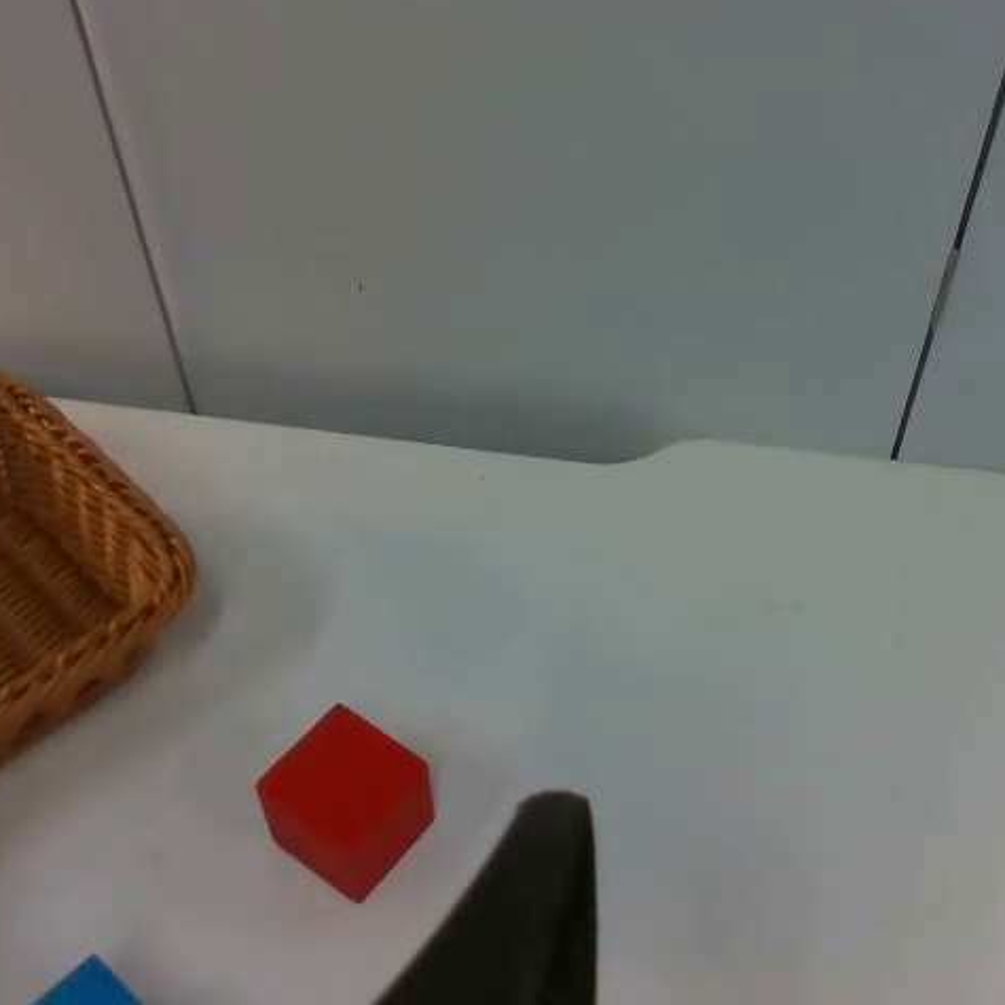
I'm curious how wide the red cube is. (in cm) No need to be exact. Tell me briefly. -> Best guess: 6 centimeters.
